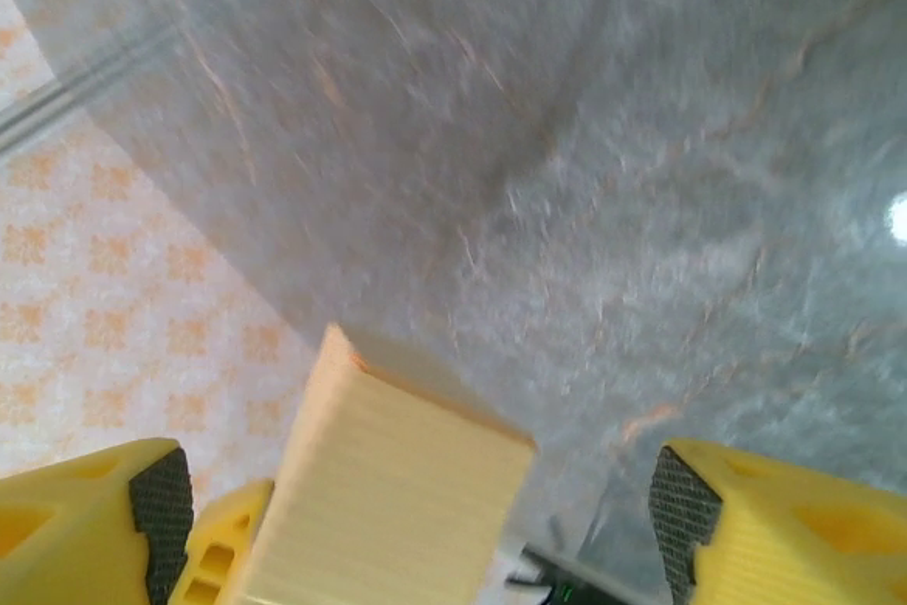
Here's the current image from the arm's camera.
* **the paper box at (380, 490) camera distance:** 11.3 cm
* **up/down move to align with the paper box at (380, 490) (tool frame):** down 1.9 cm
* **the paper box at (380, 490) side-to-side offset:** left 0.7 cm
